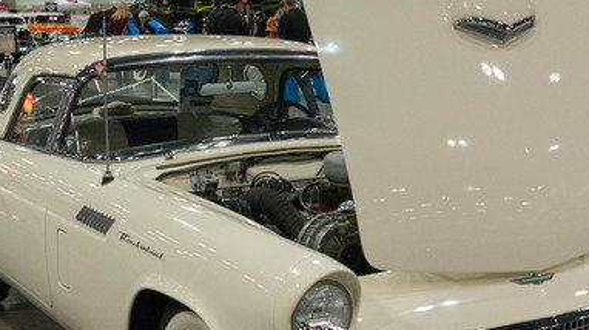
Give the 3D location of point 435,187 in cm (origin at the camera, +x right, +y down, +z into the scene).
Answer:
(46, 7, 313)

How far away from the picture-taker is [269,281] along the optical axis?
268 centimetres

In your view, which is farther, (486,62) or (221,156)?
(221,156)

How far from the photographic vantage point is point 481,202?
10.3 ft

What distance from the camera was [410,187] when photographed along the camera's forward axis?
10.2 feet

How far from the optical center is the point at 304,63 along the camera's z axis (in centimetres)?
462

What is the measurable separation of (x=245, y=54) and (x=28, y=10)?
159 feet

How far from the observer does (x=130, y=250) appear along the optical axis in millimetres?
3247

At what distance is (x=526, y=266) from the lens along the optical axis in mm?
3089

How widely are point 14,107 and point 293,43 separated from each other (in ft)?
4.61

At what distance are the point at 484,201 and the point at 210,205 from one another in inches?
36.1

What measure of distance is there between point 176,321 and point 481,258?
99cm

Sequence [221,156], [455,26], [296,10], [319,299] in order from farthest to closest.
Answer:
[296,10], [221,156], [455,26], [319,299]

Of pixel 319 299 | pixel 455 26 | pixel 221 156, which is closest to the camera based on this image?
pixel 319 299

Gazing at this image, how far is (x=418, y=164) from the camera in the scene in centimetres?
314

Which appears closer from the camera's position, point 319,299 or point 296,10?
point 319,299

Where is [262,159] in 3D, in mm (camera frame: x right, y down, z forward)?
(-139, -24, 4266)

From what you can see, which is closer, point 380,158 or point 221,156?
point 380,158

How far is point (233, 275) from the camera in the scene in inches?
110

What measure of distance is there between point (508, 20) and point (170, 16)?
23441 millimetres

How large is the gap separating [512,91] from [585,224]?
0.52 m

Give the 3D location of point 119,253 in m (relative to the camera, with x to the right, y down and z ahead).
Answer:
(-0.60, 0.30, 3.31)

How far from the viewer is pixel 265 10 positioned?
85.0 ft
